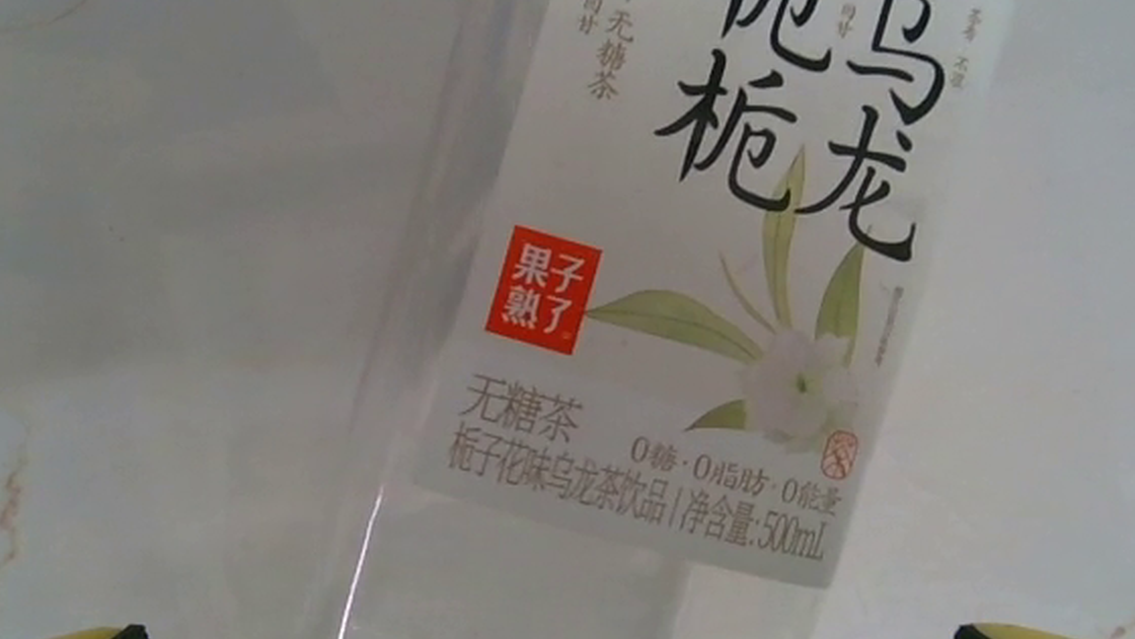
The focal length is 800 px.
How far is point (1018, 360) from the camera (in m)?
0.149
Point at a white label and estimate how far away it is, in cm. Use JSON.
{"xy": [763, 65], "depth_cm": 9.1}
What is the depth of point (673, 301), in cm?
9.2
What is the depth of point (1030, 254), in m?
0.148
